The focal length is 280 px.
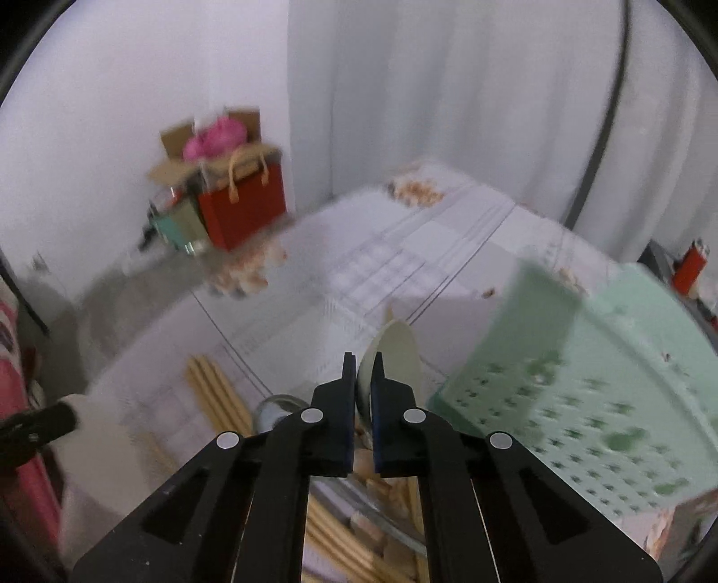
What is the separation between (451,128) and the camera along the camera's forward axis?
71.3cm

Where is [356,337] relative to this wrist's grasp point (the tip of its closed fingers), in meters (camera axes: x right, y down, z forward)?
(-0.009, -0.003, 0.090)

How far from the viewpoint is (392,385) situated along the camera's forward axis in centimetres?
9.9

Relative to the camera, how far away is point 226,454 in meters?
0.06

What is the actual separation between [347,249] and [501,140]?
2.215 ft

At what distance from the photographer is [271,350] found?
20.5 cm

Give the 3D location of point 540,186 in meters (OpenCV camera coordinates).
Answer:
(0.518, -0.324, 0.657)

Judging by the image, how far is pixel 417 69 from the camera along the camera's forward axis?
0.64m

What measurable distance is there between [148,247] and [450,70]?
1.36 m

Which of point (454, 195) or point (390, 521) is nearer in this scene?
point (390, 521)

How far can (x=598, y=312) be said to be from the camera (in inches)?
2.40

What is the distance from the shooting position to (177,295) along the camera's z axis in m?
0.82

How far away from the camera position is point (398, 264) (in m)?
0.28

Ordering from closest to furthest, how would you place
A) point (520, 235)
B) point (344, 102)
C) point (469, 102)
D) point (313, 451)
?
1. point (313, 451)
2. point (520, 235)
3. point (469, 102)
4. point (344, 102)

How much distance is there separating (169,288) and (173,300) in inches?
3.05

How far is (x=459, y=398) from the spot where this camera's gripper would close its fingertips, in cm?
5.8

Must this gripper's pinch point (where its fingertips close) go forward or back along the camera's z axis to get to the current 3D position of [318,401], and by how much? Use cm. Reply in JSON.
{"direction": "back", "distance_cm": 4.0}

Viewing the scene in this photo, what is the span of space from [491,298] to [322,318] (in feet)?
0.53

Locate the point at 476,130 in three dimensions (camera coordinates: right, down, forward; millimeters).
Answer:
(326, -490, 670)

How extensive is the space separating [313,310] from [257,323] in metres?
0.05

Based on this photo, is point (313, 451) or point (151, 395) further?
point (151, 395)

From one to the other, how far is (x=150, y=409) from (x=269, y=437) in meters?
0.18

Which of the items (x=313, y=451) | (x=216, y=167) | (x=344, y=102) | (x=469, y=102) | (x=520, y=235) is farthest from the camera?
(x=344, y=102)

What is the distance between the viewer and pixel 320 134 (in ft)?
3.16

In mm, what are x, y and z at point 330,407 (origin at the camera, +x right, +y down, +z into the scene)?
(-12, 37, 86)

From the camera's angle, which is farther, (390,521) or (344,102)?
(344,102)

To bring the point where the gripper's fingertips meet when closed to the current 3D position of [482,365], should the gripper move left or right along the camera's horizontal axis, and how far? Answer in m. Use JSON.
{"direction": "right", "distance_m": 0.052}
